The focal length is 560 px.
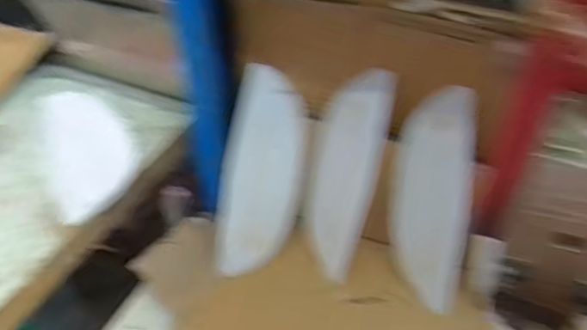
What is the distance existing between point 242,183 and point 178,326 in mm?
155

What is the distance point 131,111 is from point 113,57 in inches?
5.12

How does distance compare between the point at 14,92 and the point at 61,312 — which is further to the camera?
the point at 61,312

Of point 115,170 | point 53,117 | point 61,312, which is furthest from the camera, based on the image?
point 61,312

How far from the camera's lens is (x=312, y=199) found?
58.3cm

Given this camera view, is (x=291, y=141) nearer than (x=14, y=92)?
Yes

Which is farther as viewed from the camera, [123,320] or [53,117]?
[53,117]

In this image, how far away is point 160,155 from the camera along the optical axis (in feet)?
2.178

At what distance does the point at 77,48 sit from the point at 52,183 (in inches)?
10.84

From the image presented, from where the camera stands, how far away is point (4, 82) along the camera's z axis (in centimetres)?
74.9

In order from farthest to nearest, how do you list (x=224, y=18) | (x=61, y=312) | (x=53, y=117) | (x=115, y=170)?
(x=61, y=312) > (x=53, y=117) > (x=115, y=170) > (x=224, y=18)

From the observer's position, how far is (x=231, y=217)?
57.9 cm

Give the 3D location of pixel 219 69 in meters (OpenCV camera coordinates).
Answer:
(-0.076, -0.098, 0.569)

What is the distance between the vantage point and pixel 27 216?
1.900 feet

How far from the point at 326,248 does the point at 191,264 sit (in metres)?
0.144

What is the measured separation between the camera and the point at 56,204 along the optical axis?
1.930 ft

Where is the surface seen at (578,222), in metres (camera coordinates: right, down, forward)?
(0.088, 0.018, 0.171)

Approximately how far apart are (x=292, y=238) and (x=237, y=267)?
65 mm

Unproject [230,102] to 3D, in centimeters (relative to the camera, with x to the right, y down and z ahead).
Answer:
(-6.6, -6.5, 58.2)

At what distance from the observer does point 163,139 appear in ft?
2.271

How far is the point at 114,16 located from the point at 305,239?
0.549 meters

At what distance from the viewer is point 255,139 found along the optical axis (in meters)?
0.575

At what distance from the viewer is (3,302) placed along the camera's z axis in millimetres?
514
